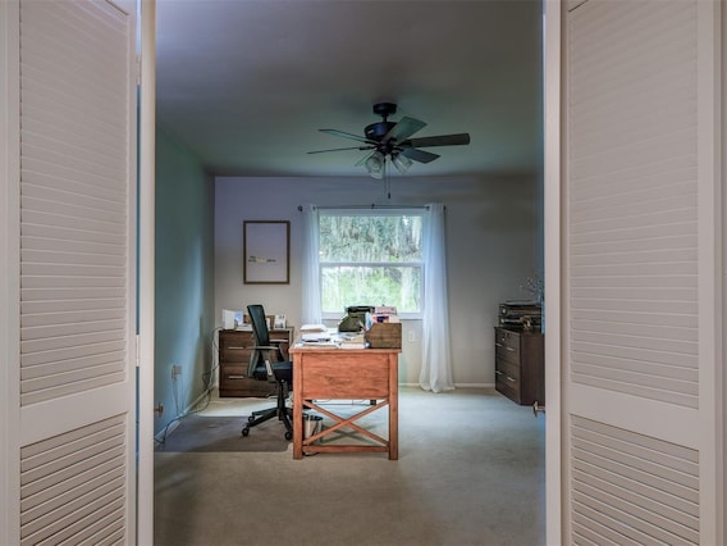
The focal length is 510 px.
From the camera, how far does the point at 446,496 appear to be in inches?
112

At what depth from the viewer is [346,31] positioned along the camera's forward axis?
92.6 inches

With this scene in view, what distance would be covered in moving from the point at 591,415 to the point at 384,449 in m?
2.34

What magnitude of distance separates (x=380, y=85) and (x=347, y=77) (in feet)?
0.73

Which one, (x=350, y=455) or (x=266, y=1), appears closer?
(x=266, y=1)

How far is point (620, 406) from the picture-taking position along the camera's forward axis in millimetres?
1287

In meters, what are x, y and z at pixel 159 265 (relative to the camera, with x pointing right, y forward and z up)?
(-1.60, 3.96, 0.05)

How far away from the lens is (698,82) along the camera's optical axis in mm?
1115

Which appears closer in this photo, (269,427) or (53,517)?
(53,517)

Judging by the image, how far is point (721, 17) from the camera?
110 cm

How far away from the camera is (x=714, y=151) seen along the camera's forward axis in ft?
3.58

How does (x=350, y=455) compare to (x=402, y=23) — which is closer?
(x=402, y=23)

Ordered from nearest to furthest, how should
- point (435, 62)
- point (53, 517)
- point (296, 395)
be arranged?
point (53, 517) → point (435, 62) → point (296, 395)

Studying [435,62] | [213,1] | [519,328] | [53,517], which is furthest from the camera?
[519,328]

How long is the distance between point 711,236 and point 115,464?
1.63 meters

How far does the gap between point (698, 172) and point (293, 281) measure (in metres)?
4.91

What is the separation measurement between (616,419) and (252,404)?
416cm

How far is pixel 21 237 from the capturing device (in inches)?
47.0

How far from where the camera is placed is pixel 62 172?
129cm

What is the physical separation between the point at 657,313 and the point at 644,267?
0.37ft

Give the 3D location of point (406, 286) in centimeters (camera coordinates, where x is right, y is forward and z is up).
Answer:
(49, 584, -16)

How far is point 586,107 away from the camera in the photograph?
1.36 metres

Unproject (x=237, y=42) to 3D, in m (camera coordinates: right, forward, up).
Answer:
(-0.62, 2.47, 1.12)
